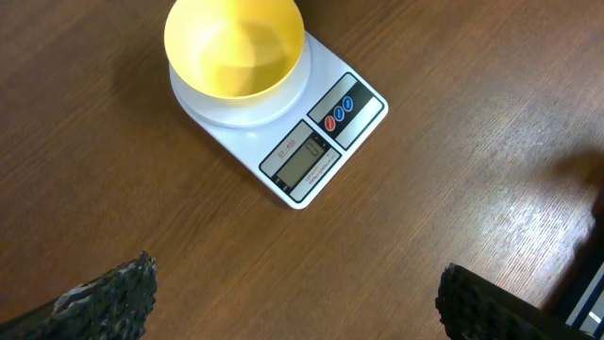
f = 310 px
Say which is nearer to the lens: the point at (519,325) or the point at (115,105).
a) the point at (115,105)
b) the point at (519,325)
b) the point at (519,325)
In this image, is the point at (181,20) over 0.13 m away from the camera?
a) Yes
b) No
a) Yes
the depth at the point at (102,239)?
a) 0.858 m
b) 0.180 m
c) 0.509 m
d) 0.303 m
d) 0.303 m
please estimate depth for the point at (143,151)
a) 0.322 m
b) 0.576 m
a) 0.322 m
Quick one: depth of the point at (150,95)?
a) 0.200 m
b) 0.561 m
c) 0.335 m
c) 0.335 m
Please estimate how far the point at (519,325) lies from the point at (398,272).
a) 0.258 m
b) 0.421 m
a) 0.258 m
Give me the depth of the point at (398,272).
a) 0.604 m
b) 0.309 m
b) 0.309 m
